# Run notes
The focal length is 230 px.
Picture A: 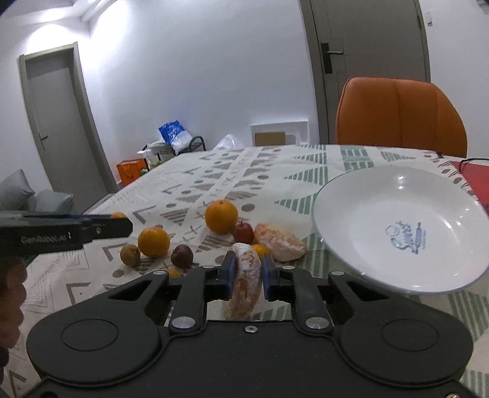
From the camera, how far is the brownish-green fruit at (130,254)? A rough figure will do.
The depth is 0.24 m.

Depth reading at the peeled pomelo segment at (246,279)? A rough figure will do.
Somewhere near 0.12 m.

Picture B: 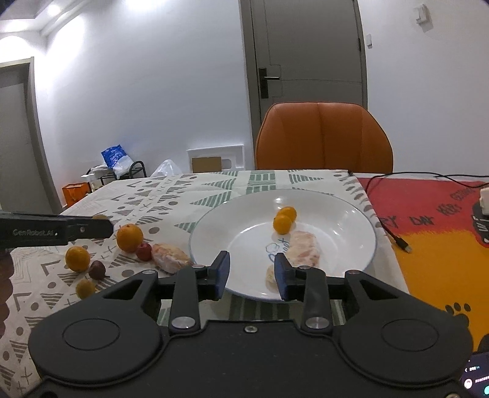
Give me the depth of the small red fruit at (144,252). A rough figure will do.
Roughly 0.27 m from the viewpoint.

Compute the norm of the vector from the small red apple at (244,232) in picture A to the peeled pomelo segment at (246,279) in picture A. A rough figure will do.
About 0.13 m apart.

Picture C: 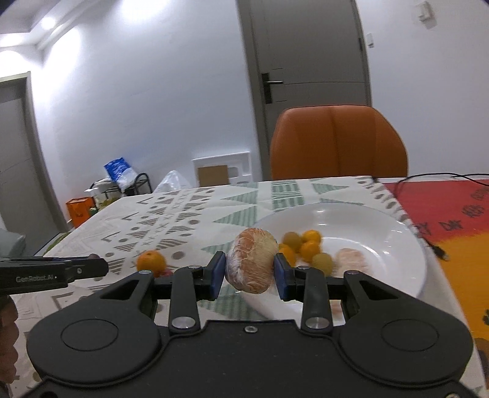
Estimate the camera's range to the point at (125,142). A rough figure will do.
I'd estimate 1.79 m.

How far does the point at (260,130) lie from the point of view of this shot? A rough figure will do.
It's roughly 1.62 m from the lens.

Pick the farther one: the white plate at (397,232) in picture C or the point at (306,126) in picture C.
the point at (306,126) in picture C

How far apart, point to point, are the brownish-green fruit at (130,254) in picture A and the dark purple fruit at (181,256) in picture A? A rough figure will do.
About 0.07 m, straight-line.

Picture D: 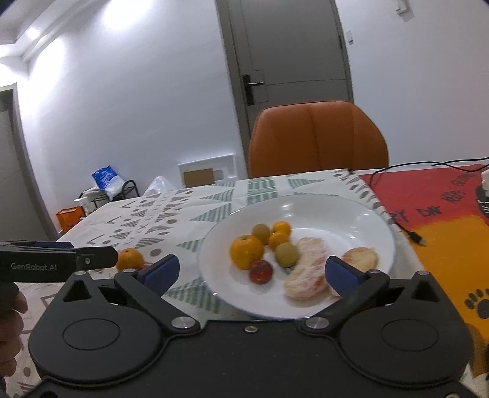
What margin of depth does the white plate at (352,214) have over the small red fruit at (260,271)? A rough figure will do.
0.05 m behind.

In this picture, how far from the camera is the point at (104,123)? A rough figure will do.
Approximately 1.65 m.

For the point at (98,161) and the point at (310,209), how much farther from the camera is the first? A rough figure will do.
Something like 1.49 m.

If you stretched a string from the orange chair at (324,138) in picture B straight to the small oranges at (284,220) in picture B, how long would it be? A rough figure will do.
The distance is about 0.56 m.

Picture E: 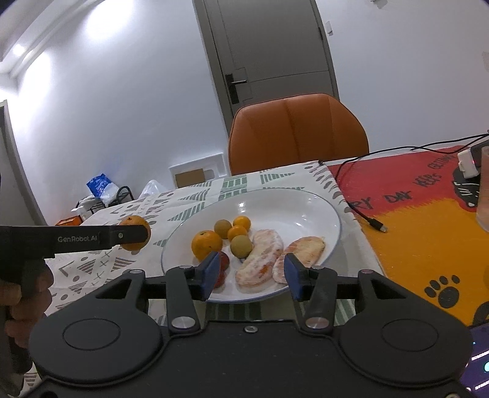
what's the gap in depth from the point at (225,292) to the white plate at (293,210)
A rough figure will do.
0.08 m farther.

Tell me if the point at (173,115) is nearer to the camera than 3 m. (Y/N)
Y

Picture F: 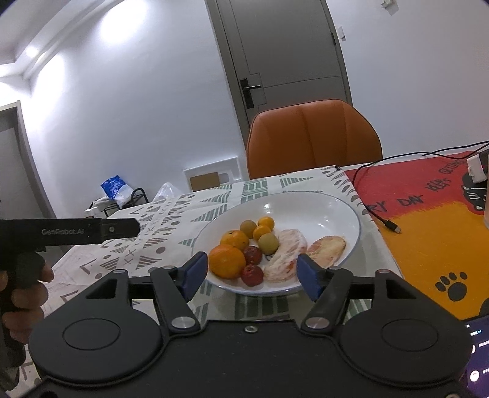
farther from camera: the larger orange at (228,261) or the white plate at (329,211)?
It would be the white plate.

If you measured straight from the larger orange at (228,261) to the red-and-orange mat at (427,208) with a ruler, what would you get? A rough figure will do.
Best guess: 0.31 m.

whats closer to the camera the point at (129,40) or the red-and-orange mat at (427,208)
The red-and-orange mat at (427,208) sits closer.

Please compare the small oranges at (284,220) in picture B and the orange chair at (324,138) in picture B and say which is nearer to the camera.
Pretty sure it's the small oranges.

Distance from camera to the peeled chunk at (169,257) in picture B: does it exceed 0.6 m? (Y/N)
N

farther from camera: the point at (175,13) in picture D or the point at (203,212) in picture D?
My answer is the point at (175,13) in picture D.

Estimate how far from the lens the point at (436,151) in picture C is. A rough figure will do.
It's roughly 0.77 m from the lens.

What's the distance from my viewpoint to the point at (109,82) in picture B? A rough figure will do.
Depth: 1.59 m.

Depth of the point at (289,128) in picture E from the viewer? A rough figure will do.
I'd estimate 0.76 m.

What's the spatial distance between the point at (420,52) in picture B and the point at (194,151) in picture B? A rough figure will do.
I get 1.67 m.

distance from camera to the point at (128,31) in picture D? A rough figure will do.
1.30 m or so.

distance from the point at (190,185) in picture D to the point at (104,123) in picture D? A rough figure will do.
Approximately 1.01 m.

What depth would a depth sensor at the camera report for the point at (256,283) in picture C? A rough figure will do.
Around 0.11 m.

